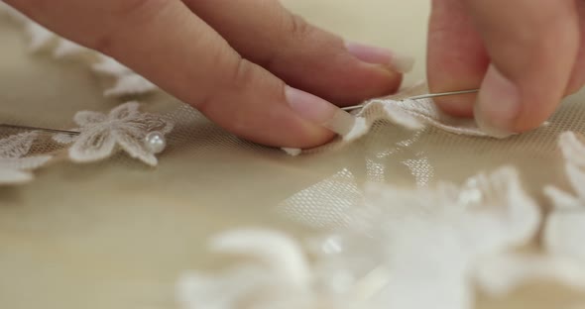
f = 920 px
[request] Along the viewing direction, how far away is the sewing needle seen at (x=419, y=97)? (Unit: cm) Roughly is fine.
[reply] 21 cm.
